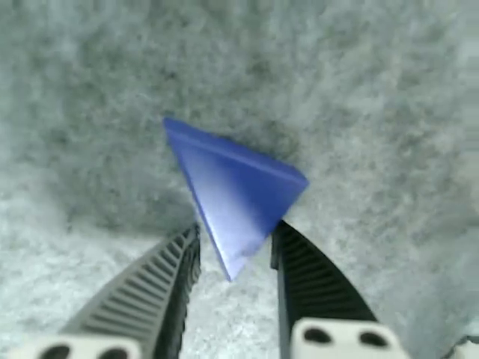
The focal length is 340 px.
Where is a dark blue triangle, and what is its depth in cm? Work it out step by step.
Pixel: (245, 190)
Opposite edges: (195, 200), (283, 163)
Span in the image = √((283 − 195)² + (200 − 163)²) = 95 px
True span ≈ 3.1 cm
Depth = focal length × true span ÷ span in the image = 340 × 3.1 ÷ 95 = 11.1 cm
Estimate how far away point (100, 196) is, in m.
0.11
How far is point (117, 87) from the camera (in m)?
0.09
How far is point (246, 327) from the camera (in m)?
0.17
